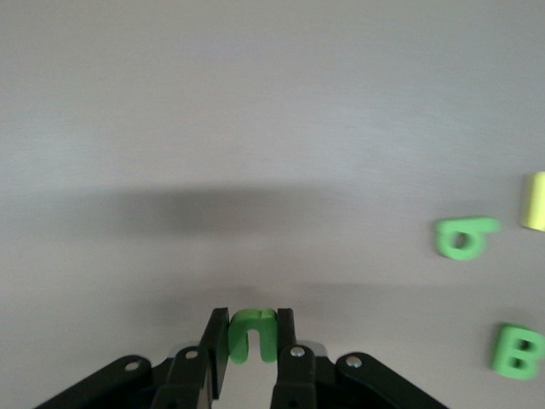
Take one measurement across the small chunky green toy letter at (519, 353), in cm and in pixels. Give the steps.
Real size ≈ 3.1 cm
Edge pixels: (513, 377), (526, 329)
Size in the image = √((526 − 513)² + (377 − 329)²) = 50 px
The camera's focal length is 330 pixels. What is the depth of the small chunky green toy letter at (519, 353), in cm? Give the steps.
Depth = focal length × real size / size in the image = 330 × 3.1 / 50 = 20.5 cm
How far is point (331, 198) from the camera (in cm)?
20.1
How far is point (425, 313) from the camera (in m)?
0.20
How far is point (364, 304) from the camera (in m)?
0.21
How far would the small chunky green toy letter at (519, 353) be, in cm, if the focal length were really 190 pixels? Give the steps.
Depth = focal length × real size / size in the image = 190 × 3.1 / 50 = 11.8 cm
